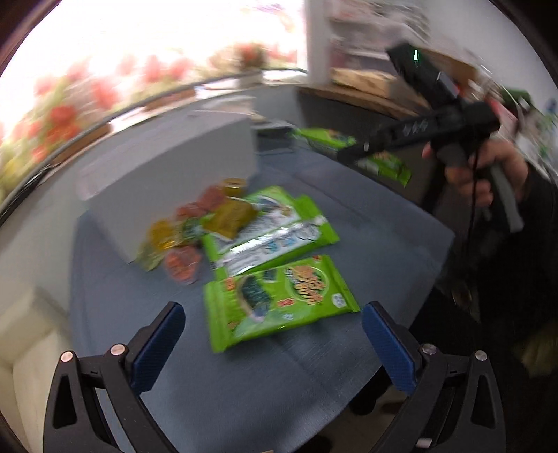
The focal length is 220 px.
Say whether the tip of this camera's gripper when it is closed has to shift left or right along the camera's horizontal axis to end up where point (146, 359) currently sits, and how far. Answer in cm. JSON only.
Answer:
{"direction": "left", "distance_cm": 5.0}

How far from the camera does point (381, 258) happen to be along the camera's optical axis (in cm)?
25.6

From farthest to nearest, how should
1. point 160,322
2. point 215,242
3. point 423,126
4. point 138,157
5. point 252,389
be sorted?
point 138,157 → point 215,242 → point 252,389 → point 423,126 → point 160,322

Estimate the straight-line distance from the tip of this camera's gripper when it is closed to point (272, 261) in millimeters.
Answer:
117

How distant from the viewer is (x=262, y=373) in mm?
175

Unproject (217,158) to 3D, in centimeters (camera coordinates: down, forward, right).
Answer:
(-13.2, 31.7, -9.2)

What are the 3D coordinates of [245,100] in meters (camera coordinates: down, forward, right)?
(-0.343, 0.442, -0.073)

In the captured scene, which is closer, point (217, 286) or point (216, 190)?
point (217, 286)

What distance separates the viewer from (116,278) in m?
0.251

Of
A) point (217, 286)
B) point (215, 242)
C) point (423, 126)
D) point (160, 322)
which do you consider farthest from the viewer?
point (215, 242)

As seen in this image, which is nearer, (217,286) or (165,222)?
(217,286)

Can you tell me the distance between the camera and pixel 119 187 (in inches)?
8.42

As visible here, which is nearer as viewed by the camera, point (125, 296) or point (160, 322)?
point (160, 322)

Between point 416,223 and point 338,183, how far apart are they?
15.7 centimetres

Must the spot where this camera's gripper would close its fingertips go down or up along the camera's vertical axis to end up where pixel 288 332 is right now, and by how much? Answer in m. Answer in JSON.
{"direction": "down", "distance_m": 0.057}

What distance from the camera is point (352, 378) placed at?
164 millimetres

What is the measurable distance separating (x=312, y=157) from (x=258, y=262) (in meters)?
0.308

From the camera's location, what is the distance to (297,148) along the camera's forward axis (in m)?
0.479

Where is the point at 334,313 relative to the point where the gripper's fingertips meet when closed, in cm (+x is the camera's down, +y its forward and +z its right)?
(3.9, 7.3, 6.0)

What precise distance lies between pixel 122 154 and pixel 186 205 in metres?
0.220

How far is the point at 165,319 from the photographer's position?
86 millimetres

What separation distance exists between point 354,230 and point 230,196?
0.200 m

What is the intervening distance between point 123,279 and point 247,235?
19.5cm

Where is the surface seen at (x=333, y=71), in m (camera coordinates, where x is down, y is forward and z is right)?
(-0.698, 0.654, 0.237)

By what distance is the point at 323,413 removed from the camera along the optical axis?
0.474ft

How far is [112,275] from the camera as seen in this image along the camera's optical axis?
0.833ft

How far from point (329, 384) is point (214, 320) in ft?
0.426
